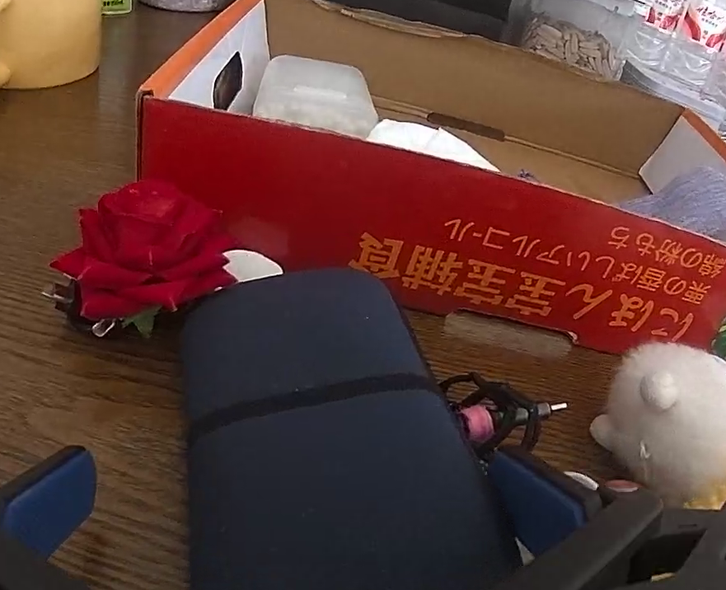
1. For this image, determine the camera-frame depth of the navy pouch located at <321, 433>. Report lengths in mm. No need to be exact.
142mm.
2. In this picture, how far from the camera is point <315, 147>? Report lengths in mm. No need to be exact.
It's 205mm away.
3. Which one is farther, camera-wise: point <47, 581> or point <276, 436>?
Point <276, 436>, it's more distant.
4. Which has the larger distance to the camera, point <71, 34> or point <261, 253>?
Point <71, 34> is deeper.
